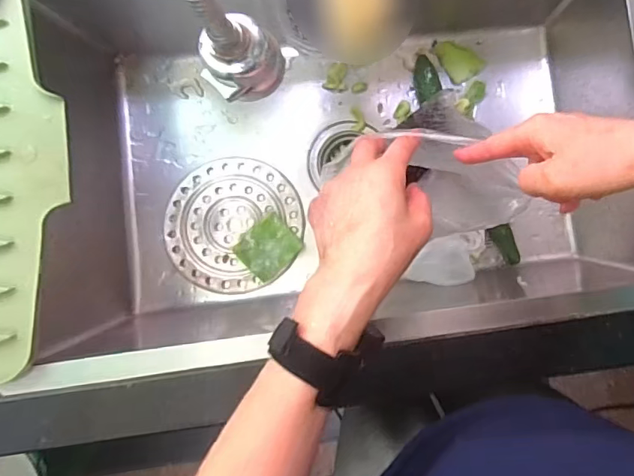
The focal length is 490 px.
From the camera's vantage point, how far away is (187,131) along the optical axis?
26.38 inches

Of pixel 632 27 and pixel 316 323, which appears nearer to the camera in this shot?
pixel 316 323

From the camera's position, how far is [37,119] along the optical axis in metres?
0.49

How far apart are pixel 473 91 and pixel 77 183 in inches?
19.10

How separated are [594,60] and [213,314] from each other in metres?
0.56

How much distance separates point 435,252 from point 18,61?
1.476 feet

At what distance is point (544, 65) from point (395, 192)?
1.356 feet

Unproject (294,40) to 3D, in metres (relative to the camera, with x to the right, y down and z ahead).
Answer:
(-0.021, -0.199, 0.488)

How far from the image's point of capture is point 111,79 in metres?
0.65

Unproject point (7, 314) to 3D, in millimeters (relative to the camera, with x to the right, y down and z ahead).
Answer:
(-259, 61, 490)

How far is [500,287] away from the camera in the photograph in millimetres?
636

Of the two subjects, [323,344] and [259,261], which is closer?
[323,344]

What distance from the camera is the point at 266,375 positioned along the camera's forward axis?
33.3cm

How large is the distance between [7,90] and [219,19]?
0.30 metres

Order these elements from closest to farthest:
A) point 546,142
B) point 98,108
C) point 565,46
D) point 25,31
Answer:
point 546,142 → point 25,31 → point 565,46 → point 98,108

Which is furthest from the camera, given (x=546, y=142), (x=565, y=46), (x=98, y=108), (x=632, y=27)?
(x=98, y=108)

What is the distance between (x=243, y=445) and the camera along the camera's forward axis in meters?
0.31

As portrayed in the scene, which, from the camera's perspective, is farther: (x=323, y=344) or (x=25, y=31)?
(x=25, y=31)

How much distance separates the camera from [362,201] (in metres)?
0.36

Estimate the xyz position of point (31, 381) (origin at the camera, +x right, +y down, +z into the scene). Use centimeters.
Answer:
(-24.8, 12.4, 51.4)

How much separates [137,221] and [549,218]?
1.746 ft

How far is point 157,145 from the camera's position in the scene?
673 millimetres

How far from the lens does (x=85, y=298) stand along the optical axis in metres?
0.61
